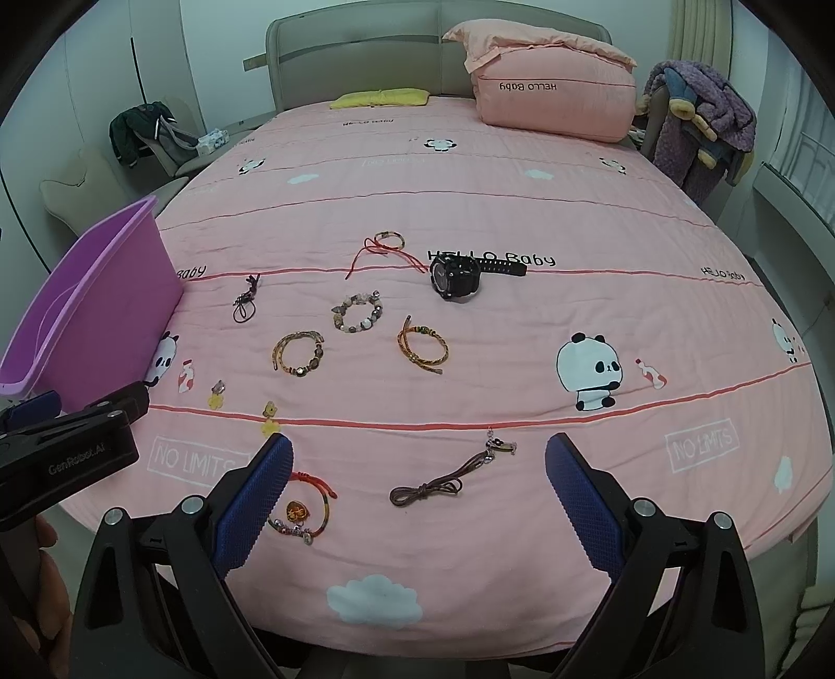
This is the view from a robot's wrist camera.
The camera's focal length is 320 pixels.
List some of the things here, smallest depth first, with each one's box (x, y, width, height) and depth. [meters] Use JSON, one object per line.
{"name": "beaded bracelet", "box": [268, 472, 70, 74], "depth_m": 0.250}
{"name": "black cord", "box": [390, 450, 103, 57], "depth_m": 0.262}
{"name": "black wristwatch", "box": [430, 253, 97, 46], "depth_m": 0.381}
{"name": "beaded bracelet", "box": [331, 290, 52, 43], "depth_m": 0.395}
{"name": "yellow pillow", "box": [330, 88, 100, 21], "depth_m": 1.159}

